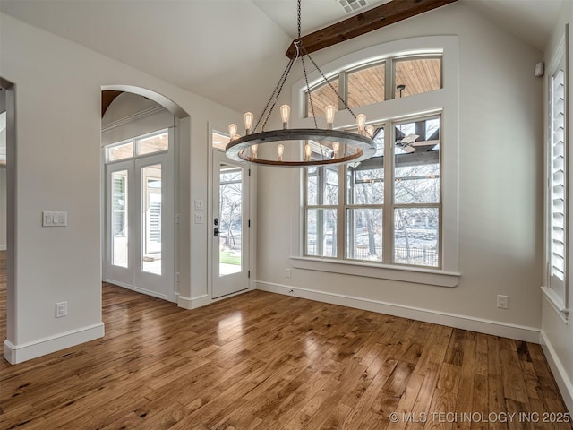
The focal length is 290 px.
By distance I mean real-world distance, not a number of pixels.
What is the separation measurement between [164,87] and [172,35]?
613mm

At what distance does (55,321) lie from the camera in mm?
2592

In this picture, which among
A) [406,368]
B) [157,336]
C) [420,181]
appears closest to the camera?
[406,368]

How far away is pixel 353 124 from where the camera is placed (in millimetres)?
3945

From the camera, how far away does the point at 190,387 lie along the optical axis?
206 cm

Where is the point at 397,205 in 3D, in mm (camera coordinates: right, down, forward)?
(1370, -116, 3631)

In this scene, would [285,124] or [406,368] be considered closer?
[285,124]

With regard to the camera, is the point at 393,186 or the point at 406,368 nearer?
the point at 406,368

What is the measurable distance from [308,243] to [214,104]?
7.90 ft

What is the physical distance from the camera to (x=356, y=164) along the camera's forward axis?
156 inches

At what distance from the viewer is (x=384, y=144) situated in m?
3.72

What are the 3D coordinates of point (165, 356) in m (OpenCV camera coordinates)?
(-1.04, 1.21, 2.52)

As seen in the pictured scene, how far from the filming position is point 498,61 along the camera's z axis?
297cm

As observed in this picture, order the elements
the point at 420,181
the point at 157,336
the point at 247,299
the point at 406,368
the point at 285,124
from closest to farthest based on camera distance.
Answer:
the point at 285,124
the point at 406,368
the point at 157,336
the point at 420,181
the point at 247,299

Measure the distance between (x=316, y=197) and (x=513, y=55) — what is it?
265cm

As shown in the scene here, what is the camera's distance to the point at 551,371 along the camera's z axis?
7.50 ft

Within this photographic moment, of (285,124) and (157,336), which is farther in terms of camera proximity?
(157,336)

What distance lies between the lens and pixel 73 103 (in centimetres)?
269

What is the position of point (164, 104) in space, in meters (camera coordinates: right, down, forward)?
(-1.52, -1.37, 3.64)

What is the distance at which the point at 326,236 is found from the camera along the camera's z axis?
4.25m

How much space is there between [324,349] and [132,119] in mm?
4321

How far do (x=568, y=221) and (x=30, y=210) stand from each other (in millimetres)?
4063

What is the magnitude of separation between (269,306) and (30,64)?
3446 mm
